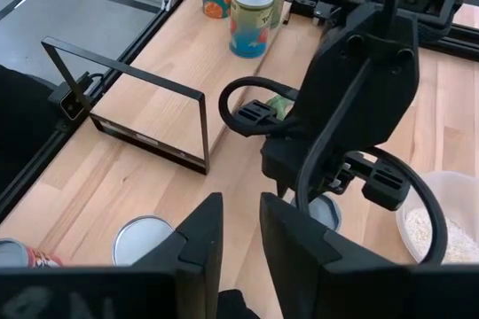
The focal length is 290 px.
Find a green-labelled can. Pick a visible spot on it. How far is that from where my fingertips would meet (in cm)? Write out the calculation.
Where the fingertips would meet: pixel (243, 208), depth ≈ 10.9 cm
Green-labelled can: pixel (244, 35), depth ≈ 46.0 cm
Forward = object depth - fingertip depth = 46.0 - 10.9 = 35.1 cm
Right of the fingertips ≈ 3.5 cm
Down from the fingertips ≈ -21.8 cm
Total distance = sqrt(forward^2 + right^2 + down^2) = sqrt(35.1^2 + 3.5^2 + (-21.8)^2) = 41.5 cm
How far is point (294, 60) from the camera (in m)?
0.557
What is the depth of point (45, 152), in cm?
45.0
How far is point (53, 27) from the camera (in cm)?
181.3
